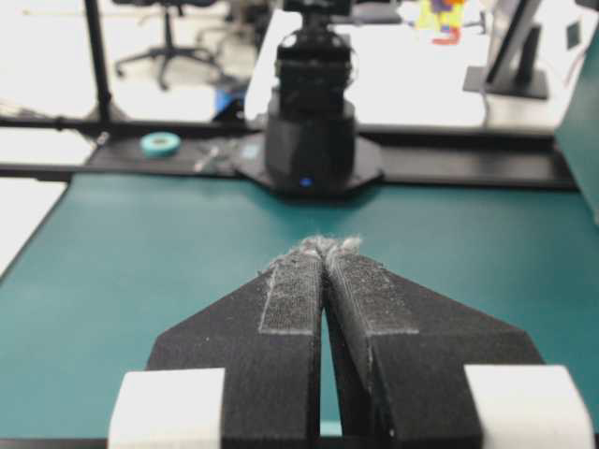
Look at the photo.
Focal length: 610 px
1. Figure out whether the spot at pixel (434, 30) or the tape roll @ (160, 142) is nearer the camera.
the tape roll @ (160, 142)
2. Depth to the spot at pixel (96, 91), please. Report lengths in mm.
approximately 936mm
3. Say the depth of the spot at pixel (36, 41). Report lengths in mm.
approximately 3702mm
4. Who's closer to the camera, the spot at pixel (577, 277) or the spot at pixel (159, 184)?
the spot at pixel (577, 277)
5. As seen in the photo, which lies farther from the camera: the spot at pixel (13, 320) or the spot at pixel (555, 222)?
the spot at pixel (555, 222)
